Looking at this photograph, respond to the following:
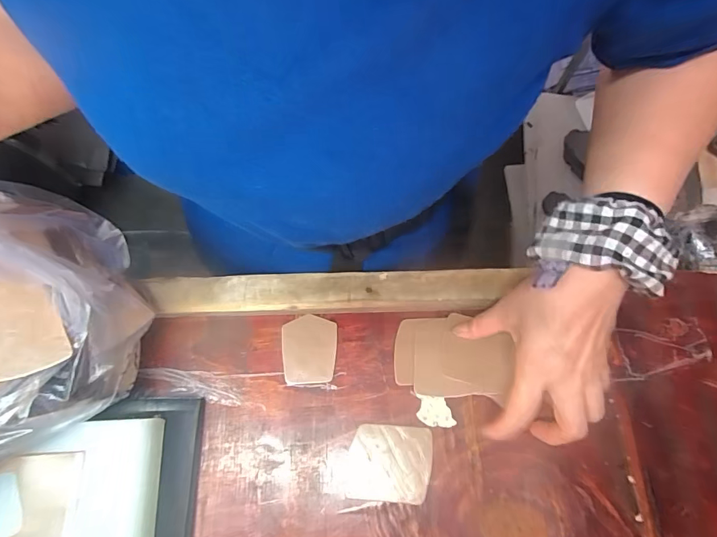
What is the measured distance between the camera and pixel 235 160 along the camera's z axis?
219mm

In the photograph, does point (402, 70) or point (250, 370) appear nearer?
point (402, 70)

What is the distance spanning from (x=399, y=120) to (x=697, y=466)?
376 millimetres

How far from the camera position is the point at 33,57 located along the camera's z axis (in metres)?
0.283

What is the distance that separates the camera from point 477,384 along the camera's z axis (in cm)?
34.0

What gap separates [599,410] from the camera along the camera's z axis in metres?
0.309

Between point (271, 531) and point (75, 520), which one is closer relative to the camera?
point (75, 520)

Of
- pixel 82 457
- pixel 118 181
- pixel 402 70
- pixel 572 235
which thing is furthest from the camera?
pixel 118 181

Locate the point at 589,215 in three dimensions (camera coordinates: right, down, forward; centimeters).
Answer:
(15.4, -3.5, 27.3)

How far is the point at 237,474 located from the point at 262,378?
0.078m

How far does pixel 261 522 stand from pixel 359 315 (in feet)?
0.607

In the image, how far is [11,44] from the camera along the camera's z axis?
27.7 cm

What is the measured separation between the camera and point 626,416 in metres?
0.349

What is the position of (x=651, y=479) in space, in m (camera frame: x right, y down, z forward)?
(0.237, 0.171, 0.332)

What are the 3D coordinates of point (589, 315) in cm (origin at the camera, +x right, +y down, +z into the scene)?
(15.9, 3.2, 28.3)

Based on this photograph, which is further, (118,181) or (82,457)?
(118,181)

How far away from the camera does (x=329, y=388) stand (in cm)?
36.0

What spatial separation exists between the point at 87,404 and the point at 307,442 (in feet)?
0.549

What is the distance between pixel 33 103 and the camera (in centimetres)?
27.9

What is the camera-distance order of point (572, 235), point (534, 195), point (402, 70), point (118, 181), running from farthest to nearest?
point (118, 181) → point (534, 195) → point (572, 235) → point (402, 70)

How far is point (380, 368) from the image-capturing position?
365mm

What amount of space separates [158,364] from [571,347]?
340 millimetres

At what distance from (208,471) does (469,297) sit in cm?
26.5
